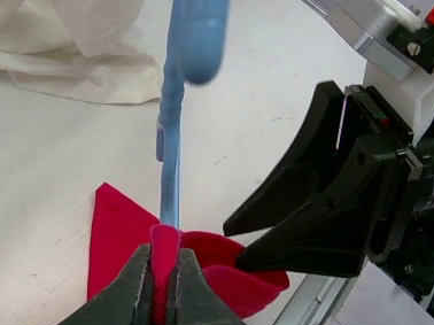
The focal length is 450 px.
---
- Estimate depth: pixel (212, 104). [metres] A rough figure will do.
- Depth: 0.57 m.
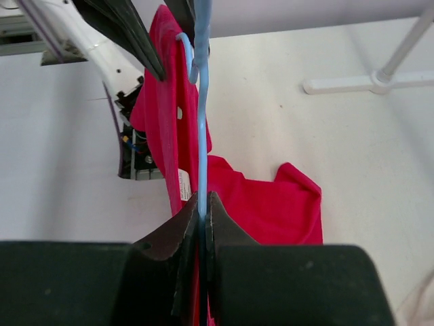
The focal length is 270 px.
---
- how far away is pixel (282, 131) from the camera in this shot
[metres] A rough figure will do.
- 0.60 m or so.
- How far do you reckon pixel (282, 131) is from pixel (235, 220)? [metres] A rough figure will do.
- Close to 0.23 m.
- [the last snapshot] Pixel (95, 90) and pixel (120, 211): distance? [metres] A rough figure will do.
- Roughly 0.34 m.
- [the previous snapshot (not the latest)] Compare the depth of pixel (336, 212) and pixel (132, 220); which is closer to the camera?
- Closer: pixel (336, 212)
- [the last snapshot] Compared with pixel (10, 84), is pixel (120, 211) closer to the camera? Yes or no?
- yes
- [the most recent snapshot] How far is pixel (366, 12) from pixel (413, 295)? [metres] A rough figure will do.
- Close to 0.71 m.
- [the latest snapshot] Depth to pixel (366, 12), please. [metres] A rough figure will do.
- Close to 0.73 m.
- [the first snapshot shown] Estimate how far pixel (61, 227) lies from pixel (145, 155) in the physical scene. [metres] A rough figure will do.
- About 0.13 m, straight-line.
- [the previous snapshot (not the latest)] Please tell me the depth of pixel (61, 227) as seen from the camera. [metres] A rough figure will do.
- 0.42 m from the camera.
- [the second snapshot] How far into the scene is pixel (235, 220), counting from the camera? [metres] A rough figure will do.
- Maybe 0.49 m.
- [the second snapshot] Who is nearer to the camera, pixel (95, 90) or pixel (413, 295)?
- Going with pixel (413, 295).
